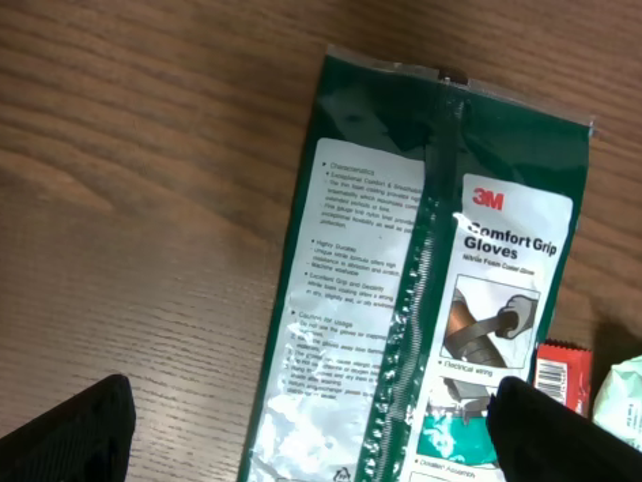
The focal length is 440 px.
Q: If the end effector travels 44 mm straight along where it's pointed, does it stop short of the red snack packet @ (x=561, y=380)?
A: Yes.
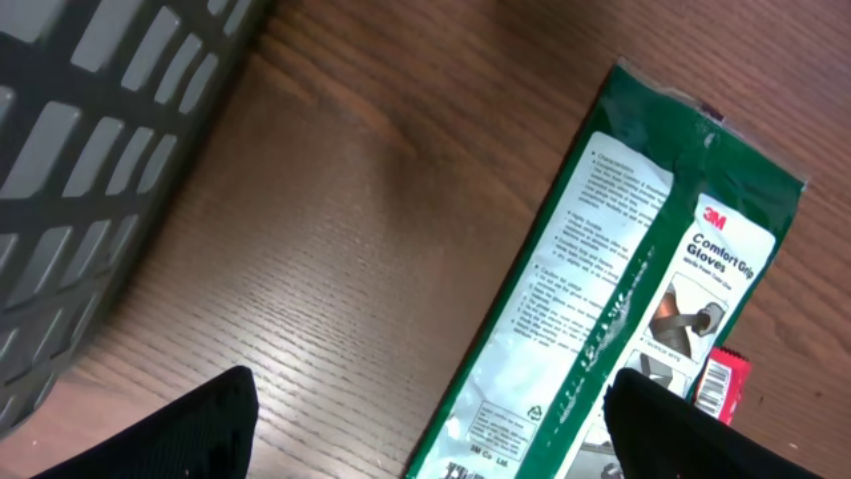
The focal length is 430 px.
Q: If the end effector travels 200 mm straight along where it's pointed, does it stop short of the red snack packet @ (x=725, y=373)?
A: No.
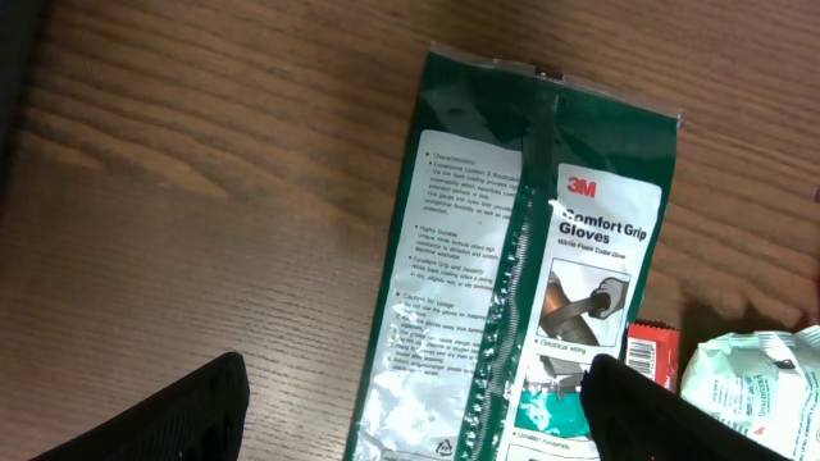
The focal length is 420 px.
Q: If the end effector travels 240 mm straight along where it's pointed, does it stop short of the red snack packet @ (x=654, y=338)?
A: No.
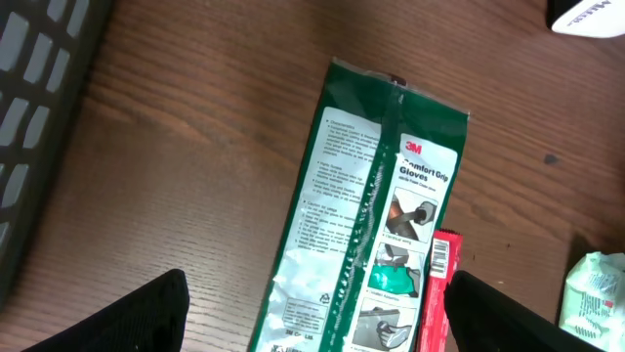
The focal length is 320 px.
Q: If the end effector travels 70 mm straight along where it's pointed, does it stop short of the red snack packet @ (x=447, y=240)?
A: Yes.
